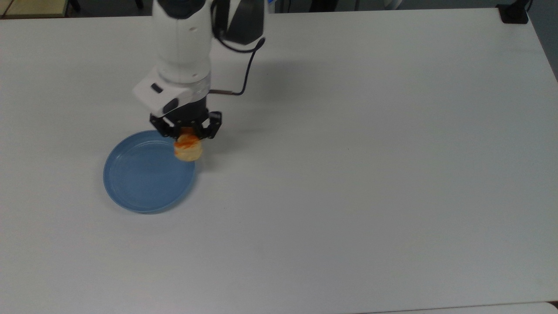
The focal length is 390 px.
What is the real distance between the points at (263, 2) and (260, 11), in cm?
1.9
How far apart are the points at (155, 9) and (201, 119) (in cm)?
24.8
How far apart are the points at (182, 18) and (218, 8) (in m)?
0.099
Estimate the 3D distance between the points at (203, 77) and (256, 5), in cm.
14.2
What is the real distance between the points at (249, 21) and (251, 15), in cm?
1.0
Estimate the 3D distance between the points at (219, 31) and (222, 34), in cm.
0.9
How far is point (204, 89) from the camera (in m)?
0.657
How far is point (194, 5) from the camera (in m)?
0.534
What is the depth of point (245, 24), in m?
0.625
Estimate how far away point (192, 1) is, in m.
0.535
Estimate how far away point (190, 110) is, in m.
0.684
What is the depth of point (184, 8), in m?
0.529
